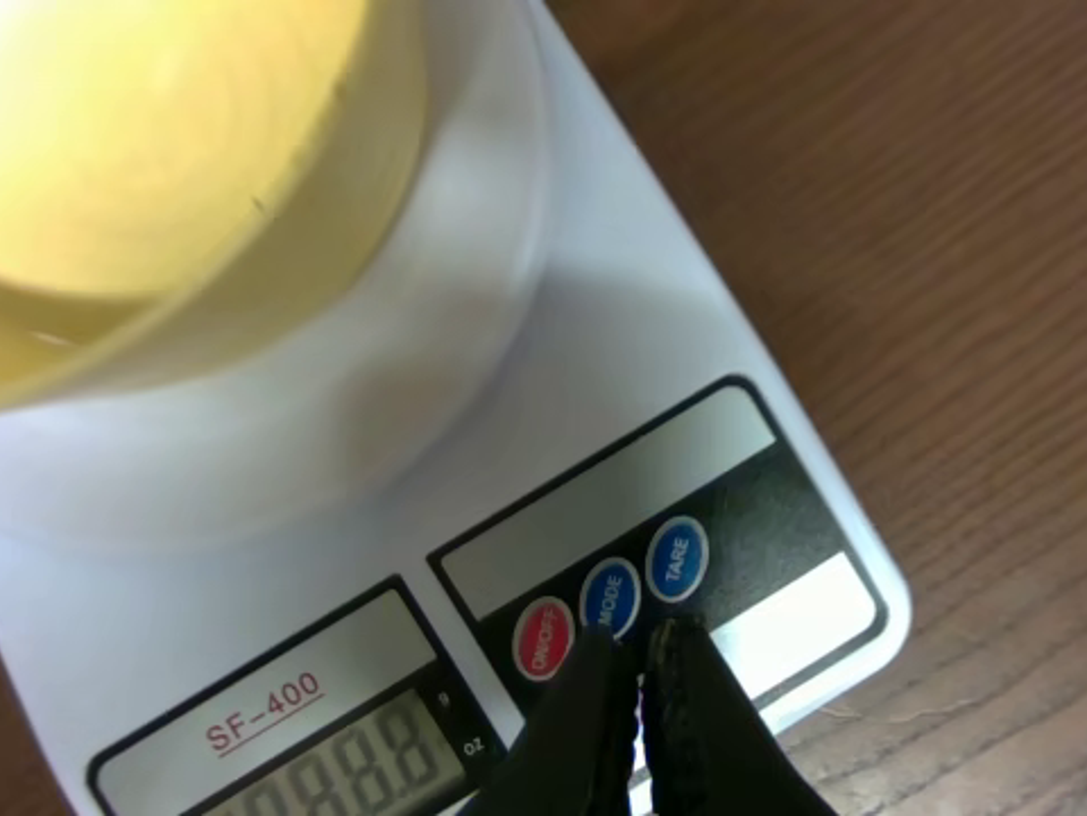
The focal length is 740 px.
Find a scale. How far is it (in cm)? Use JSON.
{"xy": [302, 672], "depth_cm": 13.3}
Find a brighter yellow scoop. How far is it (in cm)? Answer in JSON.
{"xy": [116, 114], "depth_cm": 12.3}
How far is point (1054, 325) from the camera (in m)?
0.16
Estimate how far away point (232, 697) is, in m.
0.13
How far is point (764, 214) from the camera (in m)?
0.16
